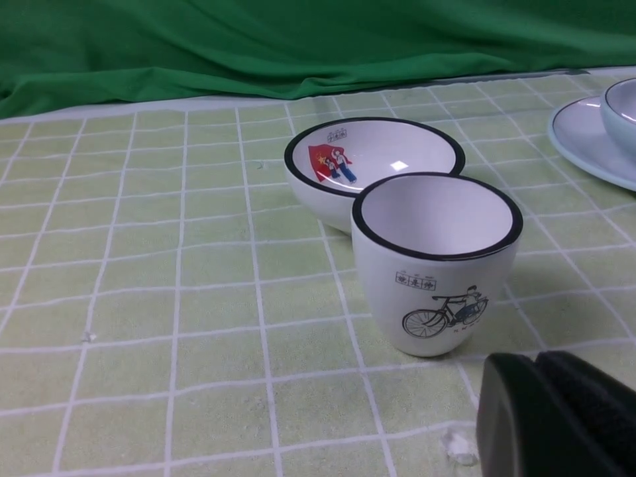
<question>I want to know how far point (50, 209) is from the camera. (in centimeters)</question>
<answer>about 42.9 centimeters</answer>
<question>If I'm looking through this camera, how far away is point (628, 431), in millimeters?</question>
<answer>about 92 millimeters</answer>
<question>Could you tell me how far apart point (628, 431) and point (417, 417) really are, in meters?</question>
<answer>about 0.197 meters</answer>
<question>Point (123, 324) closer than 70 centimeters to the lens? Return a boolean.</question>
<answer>true</answer>
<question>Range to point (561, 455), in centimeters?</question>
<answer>about 8.9 centimeters</answer>
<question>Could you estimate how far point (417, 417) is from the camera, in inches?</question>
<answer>about 11.1 inches</answer>
